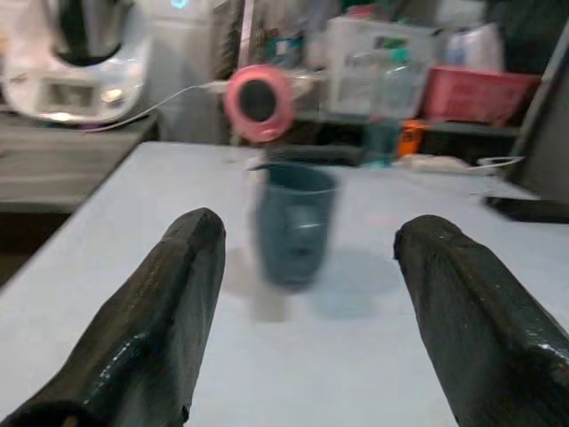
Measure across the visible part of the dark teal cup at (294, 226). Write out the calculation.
Physical size ≈ 5.8 cm
Endpoints: (255, 220), (328, 233)
Size in the image = √((328 − 255)² + (233 − 220)²) = 74 px
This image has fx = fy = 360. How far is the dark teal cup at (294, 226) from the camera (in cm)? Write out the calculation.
Distance from the camera = focal length × physical size / size in the image = 360 × 5.8 / 74 = 28.2 cm
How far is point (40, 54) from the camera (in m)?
0.830
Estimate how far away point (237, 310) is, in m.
0.295
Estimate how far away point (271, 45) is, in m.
0.844
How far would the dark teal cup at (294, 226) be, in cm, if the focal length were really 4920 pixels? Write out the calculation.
Distance from the camera = focal length × physical size / size in the image = 4920 × 5.8 / 74 = 385.6 cm
